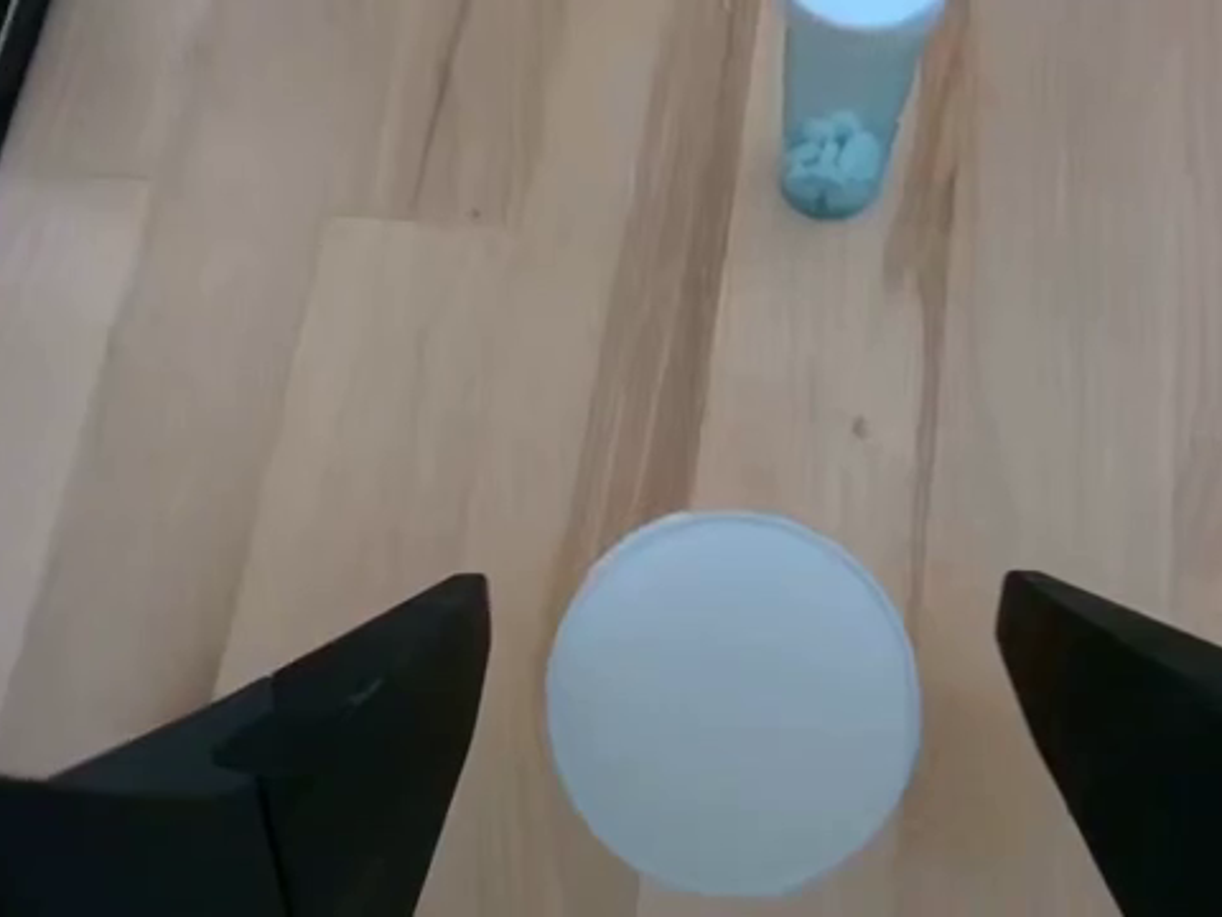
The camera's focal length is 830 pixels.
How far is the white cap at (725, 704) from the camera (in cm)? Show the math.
Real size ≈ 4.4 cm
Endpoints: (546, 704), (920, 704)
Apparent size = 920 - 546 = 374 px
Distance from the camera = focal length * real size / apparent size = 830 * 4.4 / 374 = 9.8 cm
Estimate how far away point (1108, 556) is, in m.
0.159
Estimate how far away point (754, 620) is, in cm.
9.8
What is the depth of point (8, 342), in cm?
19.3
